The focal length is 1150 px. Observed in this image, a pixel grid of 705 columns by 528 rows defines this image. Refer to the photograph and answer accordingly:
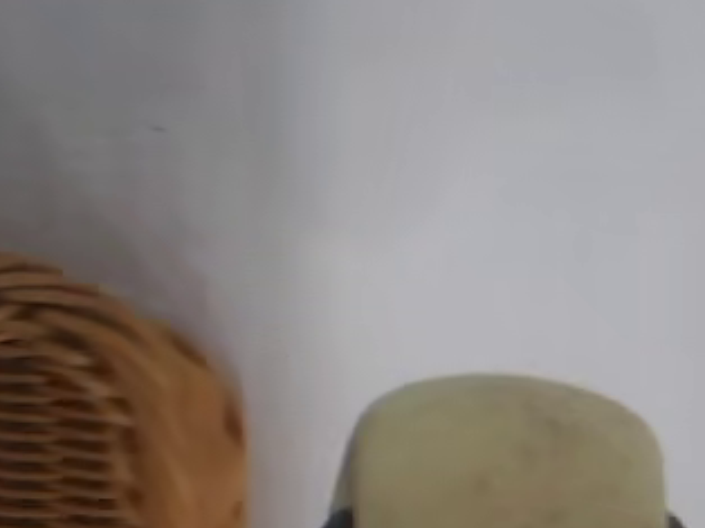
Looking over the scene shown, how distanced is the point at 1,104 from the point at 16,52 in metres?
0.015

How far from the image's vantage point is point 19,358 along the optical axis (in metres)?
0.324

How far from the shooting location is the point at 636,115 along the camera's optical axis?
278mm

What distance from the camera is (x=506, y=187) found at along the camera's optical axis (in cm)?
29.0

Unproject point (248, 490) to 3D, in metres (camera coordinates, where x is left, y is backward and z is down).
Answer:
(0.028, -0.316, 0.061)

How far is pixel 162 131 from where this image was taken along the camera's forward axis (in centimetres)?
31.9

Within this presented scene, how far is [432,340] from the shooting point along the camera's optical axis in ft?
0.979

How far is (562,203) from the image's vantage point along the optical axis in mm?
285

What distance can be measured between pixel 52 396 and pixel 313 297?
0.075m

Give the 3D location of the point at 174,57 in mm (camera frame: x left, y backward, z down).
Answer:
(47, -317, -55)

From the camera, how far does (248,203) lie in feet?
1.025

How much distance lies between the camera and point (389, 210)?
0.300 meters

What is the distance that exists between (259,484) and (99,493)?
0.042 m

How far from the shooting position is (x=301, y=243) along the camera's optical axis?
309 millimetres

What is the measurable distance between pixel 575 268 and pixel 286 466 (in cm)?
9.5

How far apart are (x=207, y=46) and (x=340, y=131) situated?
43 mm

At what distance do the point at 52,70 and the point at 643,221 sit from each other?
0.539 feet

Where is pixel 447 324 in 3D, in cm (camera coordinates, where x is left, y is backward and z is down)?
(-2.5, -29.7, 1.6)
